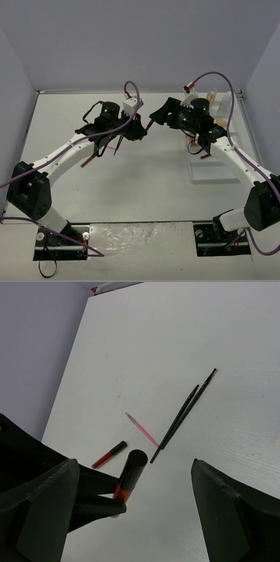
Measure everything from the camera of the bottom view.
Is the pink brush located at (142, 430) beyond where the jaws end up after a 400 mm advance along their pointing direction?
Answer: No
Does reaching the pink brush located at (142, 430) mean moving the hand left or right? Answer in a sentence.
Answer: It's right for the pink brush located at (142, 430).
